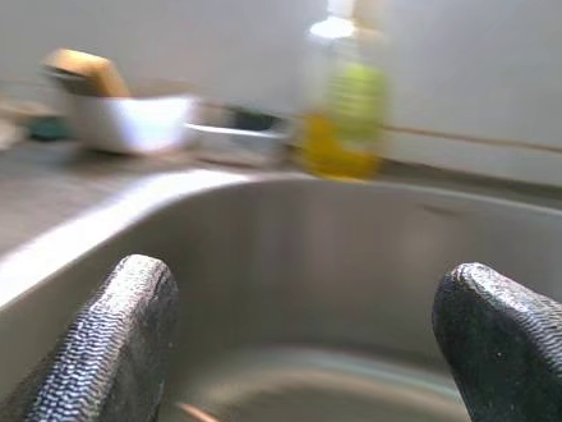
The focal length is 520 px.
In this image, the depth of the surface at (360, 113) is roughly 43.6 cm.
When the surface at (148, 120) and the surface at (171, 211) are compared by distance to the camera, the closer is the surface at (171, 211).
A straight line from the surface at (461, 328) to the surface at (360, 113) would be 36.1 cm long.
